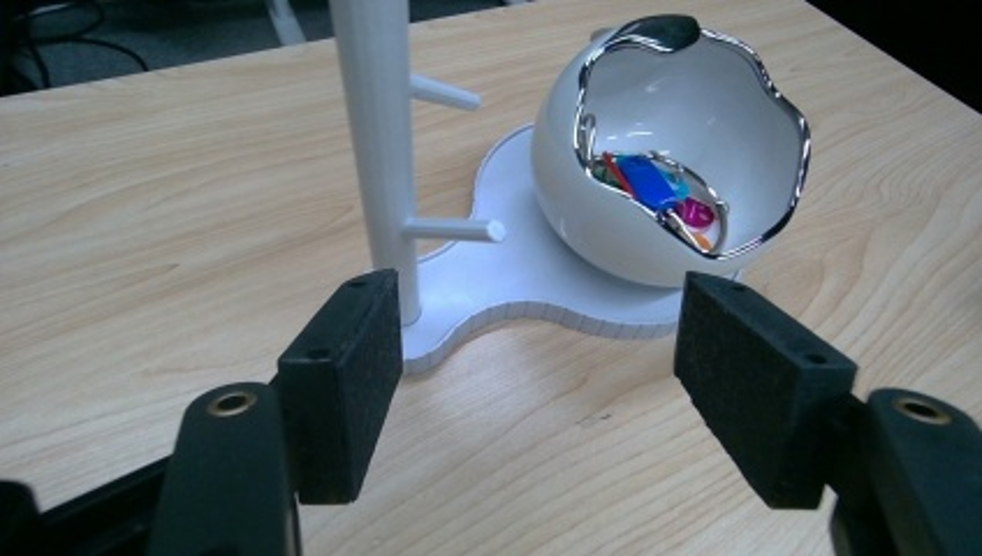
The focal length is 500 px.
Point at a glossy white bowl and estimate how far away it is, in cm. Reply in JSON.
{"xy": [665, 84], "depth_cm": 28.2}
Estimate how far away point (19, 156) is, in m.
0.295
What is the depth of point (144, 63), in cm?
134.3
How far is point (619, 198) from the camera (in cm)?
20.7
